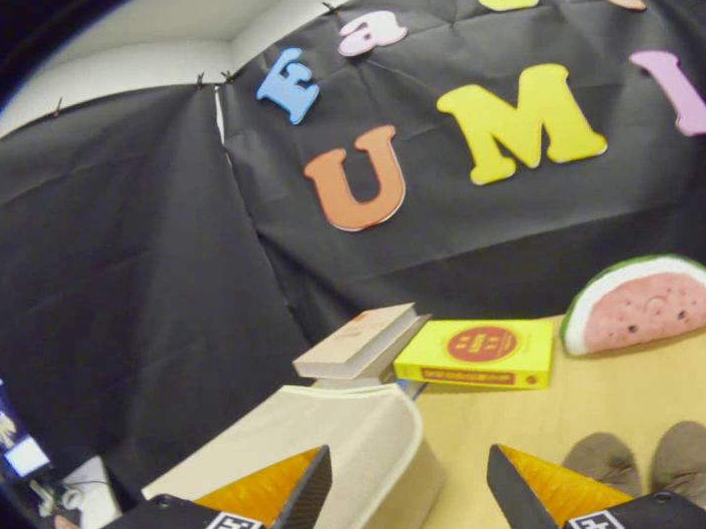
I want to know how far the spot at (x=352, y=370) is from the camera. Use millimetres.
527 millimetres
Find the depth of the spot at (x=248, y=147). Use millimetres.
1201 millimetres
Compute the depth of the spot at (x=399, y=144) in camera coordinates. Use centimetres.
86.8 centimetres
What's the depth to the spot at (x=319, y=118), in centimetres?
101.8 centimetres
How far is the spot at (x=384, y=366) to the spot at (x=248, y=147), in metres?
1.135 metres
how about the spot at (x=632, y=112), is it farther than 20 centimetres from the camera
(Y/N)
Y
